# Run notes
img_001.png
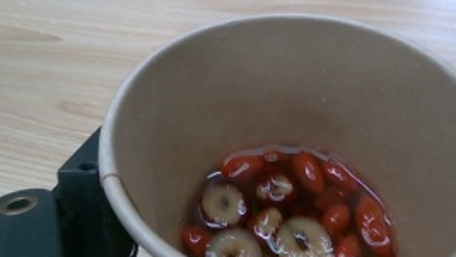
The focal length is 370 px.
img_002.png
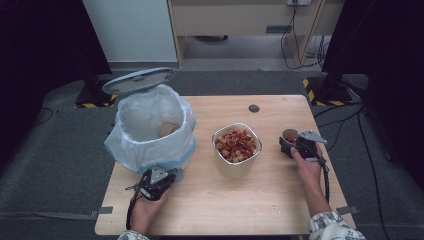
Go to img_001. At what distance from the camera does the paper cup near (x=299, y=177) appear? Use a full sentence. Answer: As far as I can tell, the paper cup near (x=299, y=177) is 12.3 cm from the camera.
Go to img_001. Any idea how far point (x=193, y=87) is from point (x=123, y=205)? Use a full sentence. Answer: Measured point to point, point (x=193, y=87) and point (x=123, y=205) are 4.7 cm apart.
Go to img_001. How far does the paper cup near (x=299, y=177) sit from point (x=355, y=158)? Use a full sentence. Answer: The segment joining point (x=355, y=158) and the paper cup near (x=299, y=177) has a length of 2.0 cm.
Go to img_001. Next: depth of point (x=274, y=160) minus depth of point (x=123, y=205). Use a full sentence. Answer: The distance from the camera to point (x=274, y=160) minus the distance to point (x=123, y=205) comes out to 6.8 cm.
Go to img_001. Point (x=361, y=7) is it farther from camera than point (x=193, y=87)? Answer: yep
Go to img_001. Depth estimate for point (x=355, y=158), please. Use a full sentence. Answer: Looking through the camera, point (x=355, y=158) is about 12.1 cm away.
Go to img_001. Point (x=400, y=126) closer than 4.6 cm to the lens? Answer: nope
